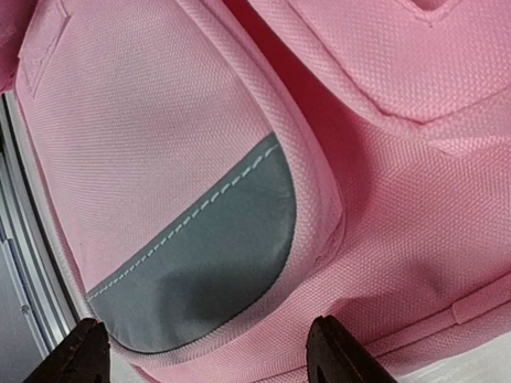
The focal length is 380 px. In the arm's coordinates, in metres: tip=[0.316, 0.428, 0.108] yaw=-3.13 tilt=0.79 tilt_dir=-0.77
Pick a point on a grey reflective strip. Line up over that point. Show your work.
Grey reflective strip: pixel (221, 256)
Spot straight below the gripper: (220, 334)
Offset right in the image ≈ 0.005 m
Offset up in the image ≈ 0.025 m
Image right, in the arm's axes = (cos(yaw), sin(yaw)) = (cos(-3.13), sin(-3.13)) = (-1.000, -0.012)
Image up, in the arm's axes = (-sin(yaw), cos(yaw)) = (0.012, -1.000)
Move = offset right · image right + offset up · image up = 0.005 · (-1.000, -0.012) + 0.025 · (0.012, -1.000) = (-0.005, -0.025) m
Goal = tip + move = (0.316, 0.428) + (-0.005, -0.025) = (0.311, 0.403) m
Length of the move = √((-0.005)² + (-0.025)²) = 0.025 m
Lined up to begin with (within 0.02 m)? 0.025 ≥ 0.02, so no
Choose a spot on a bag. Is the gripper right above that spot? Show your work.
Bag: pixel (297, 110)
Spot straight below the gripper: (220, 334)
Offset right in the image ≈ 0.025 m
Offset up in the image ≈ 0.057 m
Image right, in the arm's axes = (cos(yaw), sin(yaw)) = (cos(-3.13), sin(-3.13)) = (-1.000, -0.012)
Image up, in the arm's axes = (-sin(yaw), cos(yaw)) = (0.012, -1.000)
Move = offset right · image right + offset up · image up = 0.025 · (-1.000, -0.012) + 0.057 · (0.012, -1.000) = (-0.024, -0.057) m
Goal = tip + move = (0.316, 0.428) + (-0.024, -0.057) = (0.292, 0.371) m
Length of the move = √((-0.024)² + (-0.057)²) = 0.062 m
Lined up (within 0.02 m)? 0.062 ≥ 0.02, so no
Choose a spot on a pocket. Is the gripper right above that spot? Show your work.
Pocket: pixel (189, 176)
Spot straight below the gripper: (220, 334)
Offset right in the image ≈ -0.003 m
Offset up in the image ≈ 0.044 m
Image right, in the arm's axes = (cos(yaw), sin(yaw)) = (cos(-3.13), sin(-3.13)) = (-1.000, -0.012)
Image up, in the arm's axes = (-sin(yaw), cos(yaw)) = (0.012, -1.000)
Move = offset right · image right + offset up · image up = -0.003 · (-1.000, -0.012) + 0.044 · (0.012, -1.000) = (0.004, -0.044) m
Goal = tip + move = (0.316, 0.428) + (0.004, -0.044) = (0.320, 0.384) m
Length of the move = √(0.004² + (-0.044)²) = 0.044 m
Lined up (within 0.02 m)? 0.044 ≥ 0.02, so no
